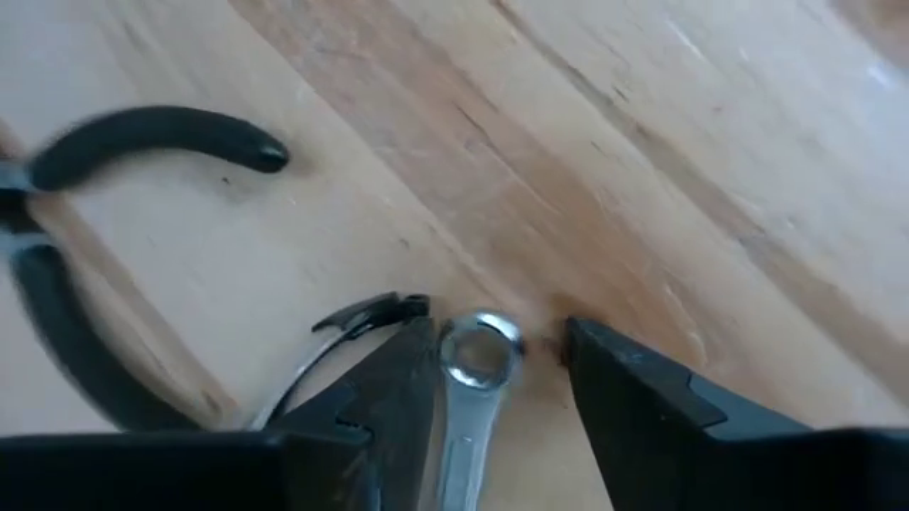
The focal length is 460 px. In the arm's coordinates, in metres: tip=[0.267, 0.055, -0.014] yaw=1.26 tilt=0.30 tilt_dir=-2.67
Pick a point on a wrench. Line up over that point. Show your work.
Wrench: pixel (472, 372)
Spot straight below the gripper: (507, 334)
Offset right in the picture ≈ -0.007 m
Offset up in the picture ≈ -0.008 m
Picture right, in the arm's axes = (cos(yaw), sin(yaw)) = (cos(1.26), sin(1.26)) = (0.306, 0.952)
Picture up, in the arm's axes = (-sin(yaw), cos(yaw)) = (-0.952, 0.306)
Move = offset right × picture right + offset up × picture up = -0.007 × (0.306, 0.952) + (-0.008) × (-0.952, 0.306) = (0.005, -0.009) m
Target = tip + move = (0.267, 0.055) + (0.005, -0.009) = (0.272, 0.046) m
Distance to move = √(0.005² + (-0.009)²) = 0.010 m
Lined up already (within 0.02 m)? 0.010 < 0.02, so yes
